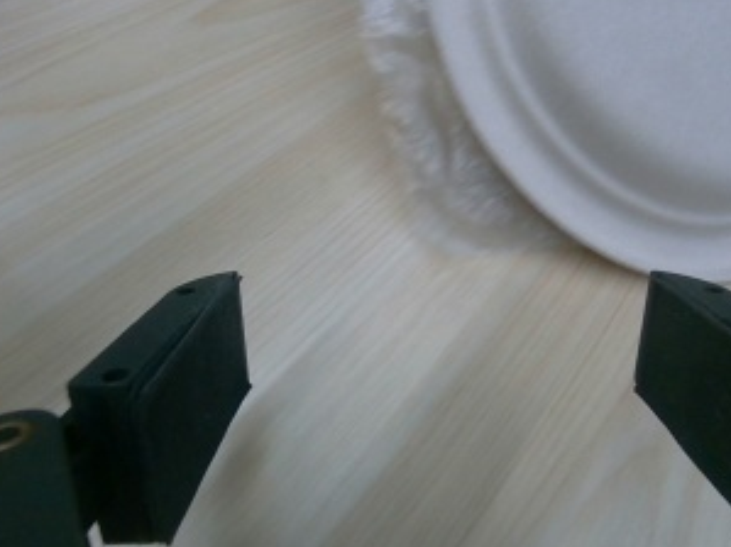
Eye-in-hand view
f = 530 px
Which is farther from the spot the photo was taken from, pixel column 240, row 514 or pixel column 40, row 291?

pixel column 40, row 291

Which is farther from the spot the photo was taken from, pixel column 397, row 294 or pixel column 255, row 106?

pixel column 255, row 106

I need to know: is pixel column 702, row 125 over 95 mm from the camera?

yes

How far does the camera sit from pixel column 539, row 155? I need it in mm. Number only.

152

